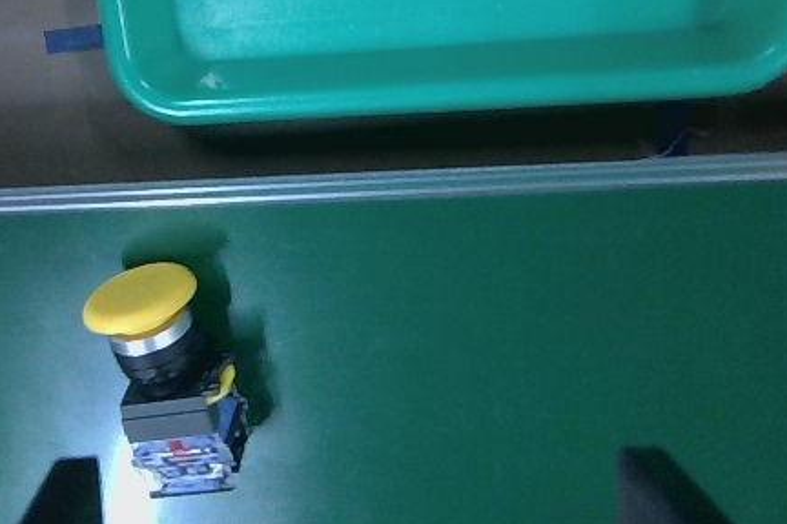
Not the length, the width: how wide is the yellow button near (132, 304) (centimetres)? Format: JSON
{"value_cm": 2.1}

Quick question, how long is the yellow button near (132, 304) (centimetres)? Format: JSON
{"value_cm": 3.5}

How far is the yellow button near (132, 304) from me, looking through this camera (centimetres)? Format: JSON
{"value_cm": 25.8}

